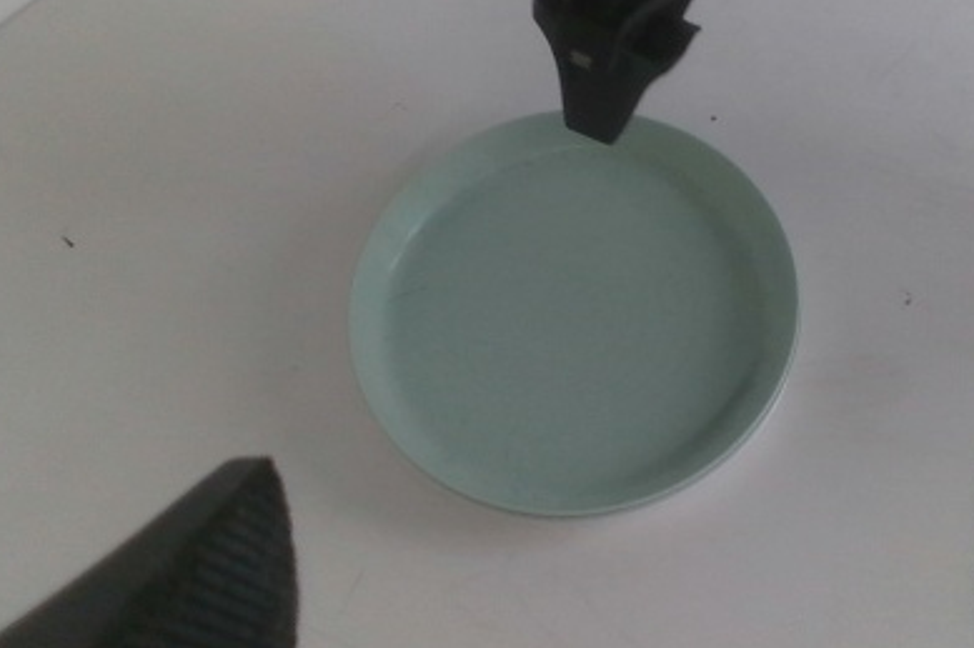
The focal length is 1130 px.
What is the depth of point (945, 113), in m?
0.55
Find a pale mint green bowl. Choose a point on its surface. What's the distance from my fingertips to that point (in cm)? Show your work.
Where the fingertips would meet: pixel (656, 520), depth ≈ 11.9 cm
Pale mint green bowl: pixel (577, 278), depth ≈ 50.9 cm
Ahead = object depth - fingertip depth = 50.9 - 11.9 = 39.0 cm
Right of the fingertips ≈ -2.3 cm
Down from the fingertips ≈ -1.5 cm
Total distance = √(ahead² + right² + down²) = √(39.0² + (-2.3)² + (-1.5)²) = 39.1 cm
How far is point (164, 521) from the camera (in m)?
0.10
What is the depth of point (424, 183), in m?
0.53
